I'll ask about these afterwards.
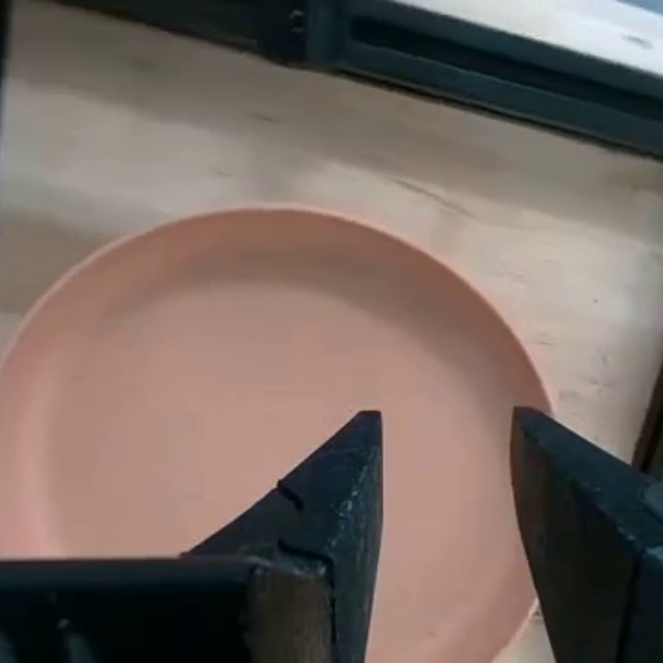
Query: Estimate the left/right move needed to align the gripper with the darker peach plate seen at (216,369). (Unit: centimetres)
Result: 7.1 centimetres to the left.
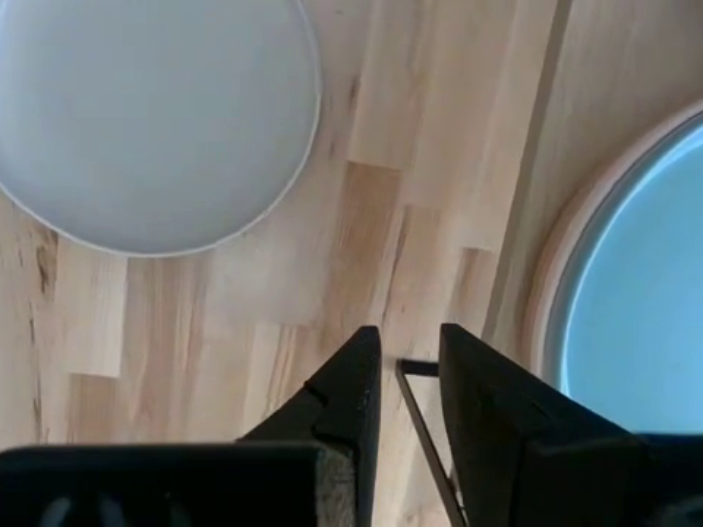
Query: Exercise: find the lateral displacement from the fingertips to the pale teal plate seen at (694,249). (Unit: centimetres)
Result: 11.4 centimetres to the right.
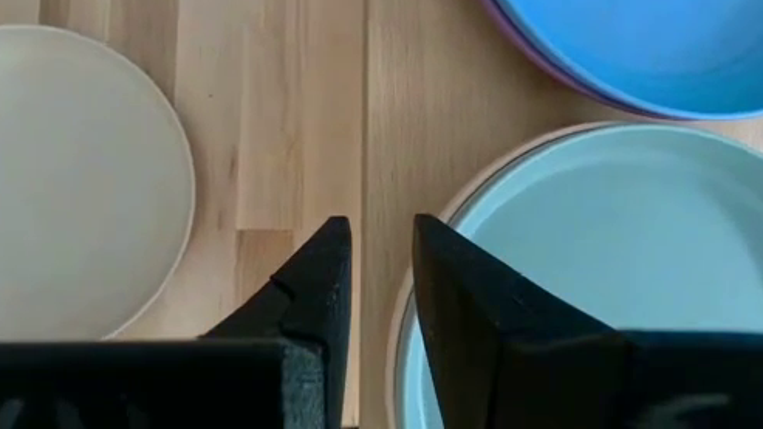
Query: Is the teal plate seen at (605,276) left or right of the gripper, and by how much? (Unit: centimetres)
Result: 9.6 centimetres to the right.
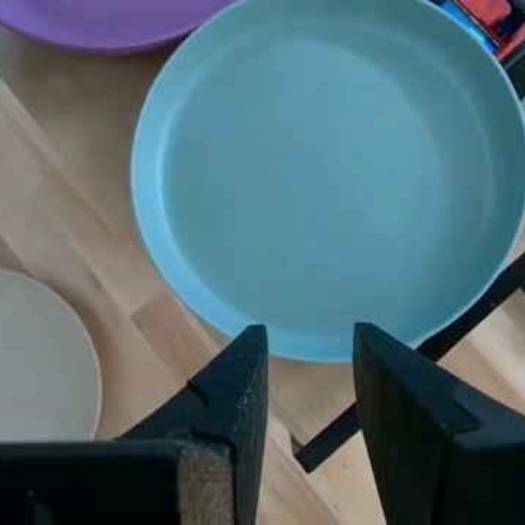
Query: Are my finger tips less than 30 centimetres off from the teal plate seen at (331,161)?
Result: Yes.
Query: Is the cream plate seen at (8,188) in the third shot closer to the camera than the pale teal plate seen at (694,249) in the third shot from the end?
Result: No.
